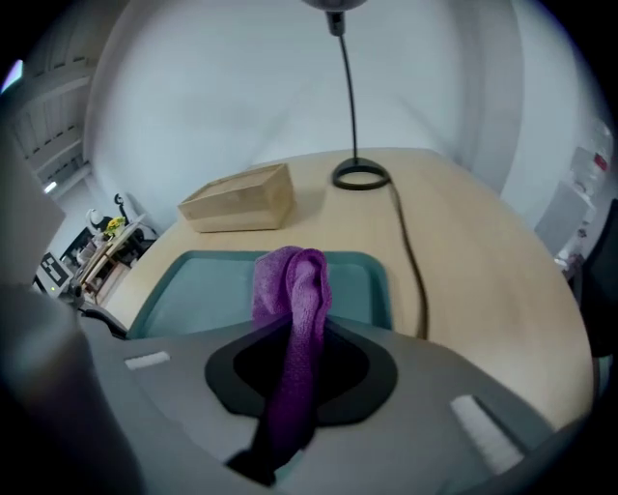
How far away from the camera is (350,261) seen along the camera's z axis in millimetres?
167

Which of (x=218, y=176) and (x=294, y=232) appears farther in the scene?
(x=218, y=176)

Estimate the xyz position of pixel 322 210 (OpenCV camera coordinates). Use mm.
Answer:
(26, -58, 264)

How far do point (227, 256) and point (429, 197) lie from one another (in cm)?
38.4

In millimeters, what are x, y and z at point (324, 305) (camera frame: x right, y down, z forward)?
(12, 43, 94)

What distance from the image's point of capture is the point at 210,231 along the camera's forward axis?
27.6 centimetres

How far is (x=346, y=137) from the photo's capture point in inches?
23.06

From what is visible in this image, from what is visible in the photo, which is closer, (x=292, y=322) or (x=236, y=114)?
(x=292, y=322)

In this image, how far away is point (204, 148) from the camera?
697 mm

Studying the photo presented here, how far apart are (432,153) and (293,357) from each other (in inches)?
31.61

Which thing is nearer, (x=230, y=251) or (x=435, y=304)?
(x=435, y=304)

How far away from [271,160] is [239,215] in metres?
0.64

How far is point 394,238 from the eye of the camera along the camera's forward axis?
182 mm

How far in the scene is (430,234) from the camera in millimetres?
172

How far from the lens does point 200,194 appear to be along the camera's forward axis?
11.25 inches

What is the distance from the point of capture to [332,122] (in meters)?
0.55

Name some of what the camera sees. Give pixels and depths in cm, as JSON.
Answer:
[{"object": "purple cloth", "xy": [293, 285], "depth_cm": 10.0}]

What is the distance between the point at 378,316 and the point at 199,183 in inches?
49.06
